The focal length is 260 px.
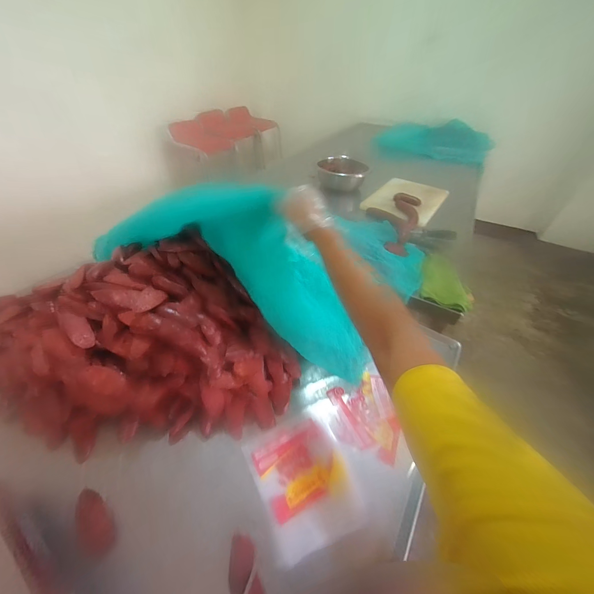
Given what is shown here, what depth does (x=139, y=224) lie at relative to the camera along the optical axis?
57.7cm

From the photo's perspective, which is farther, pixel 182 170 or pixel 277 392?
pixel 182 170

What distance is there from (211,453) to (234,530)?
0.123m

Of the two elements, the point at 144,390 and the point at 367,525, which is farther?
the point at 144,390

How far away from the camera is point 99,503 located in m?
0.427

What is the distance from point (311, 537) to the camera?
0.400 meters

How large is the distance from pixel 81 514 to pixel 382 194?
1498mm

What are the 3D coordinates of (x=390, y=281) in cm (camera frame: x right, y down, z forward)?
(30.2, -5.1, 84.2)

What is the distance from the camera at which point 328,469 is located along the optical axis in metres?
0.464

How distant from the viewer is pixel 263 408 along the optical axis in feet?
1.693

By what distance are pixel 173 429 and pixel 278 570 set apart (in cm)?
28.2

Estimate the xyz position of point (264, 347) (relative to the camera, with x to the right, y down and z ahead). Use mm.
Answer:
(-69, 109, 562)

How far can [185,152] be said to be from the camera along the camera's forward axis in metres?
2.271

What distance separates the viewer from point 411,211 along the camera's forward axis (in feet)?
3.891

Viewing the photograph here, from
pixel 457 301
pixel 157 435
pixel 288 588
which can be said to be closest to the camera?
pixel 288 588

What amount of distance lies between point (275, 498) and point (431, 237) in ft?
3.329

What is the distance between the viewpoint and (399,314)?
319 mm

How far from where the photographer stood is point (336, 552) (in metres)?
0.388

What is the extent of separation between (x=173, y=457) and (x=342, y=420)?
1.079 feet

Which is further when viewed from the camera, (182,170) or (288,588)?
(182,170)

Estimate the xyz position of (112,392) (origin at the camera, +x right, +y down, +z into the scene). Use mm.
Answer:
(-319, 164, 450)

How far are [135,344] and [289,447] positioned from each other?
13.30 inches

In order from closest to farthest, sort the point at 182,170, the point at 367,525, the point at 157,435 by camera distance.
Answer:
the point at 367,525
the point at 157,435
the point at 182,170
